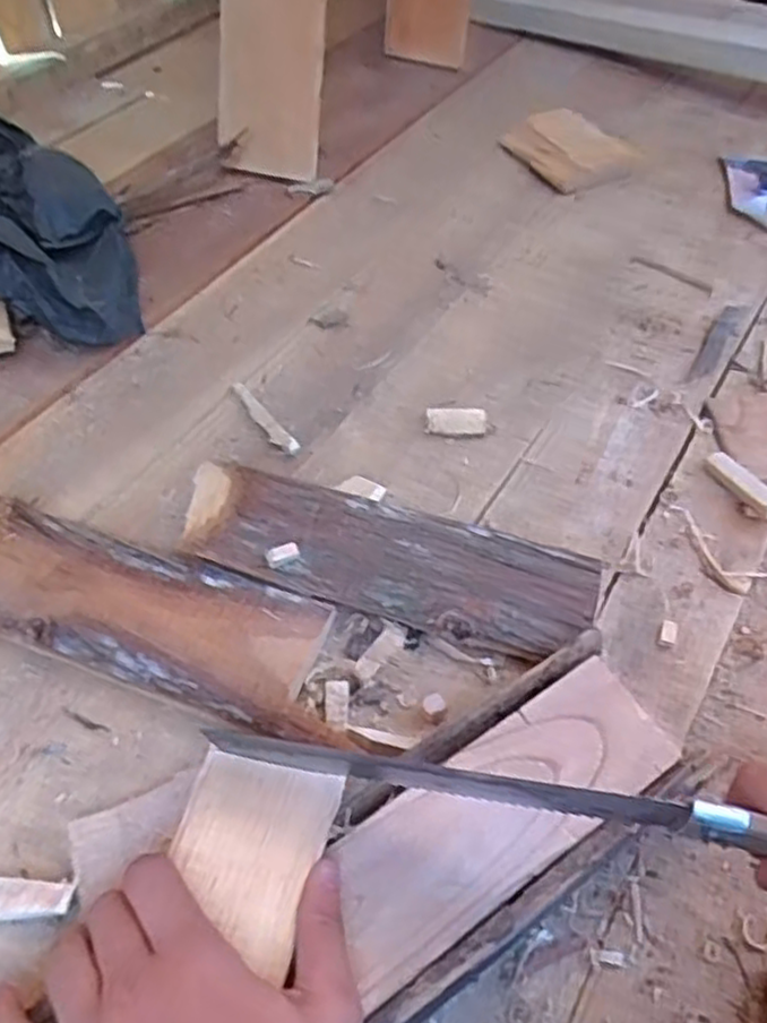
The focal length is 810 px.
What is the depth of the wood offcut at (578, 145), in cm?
80.8
